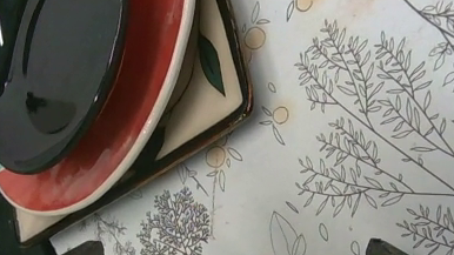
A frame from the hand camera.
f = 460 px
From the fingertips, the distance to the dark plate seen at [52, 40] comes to 18cm.
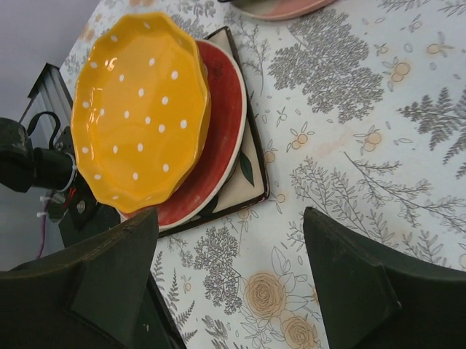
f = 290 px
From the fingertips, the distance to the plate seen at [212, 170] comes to 13cm.
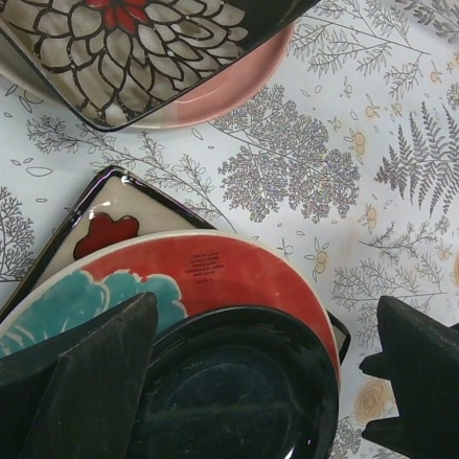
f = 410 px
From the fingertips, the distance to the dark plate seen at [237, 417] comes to 11cm.
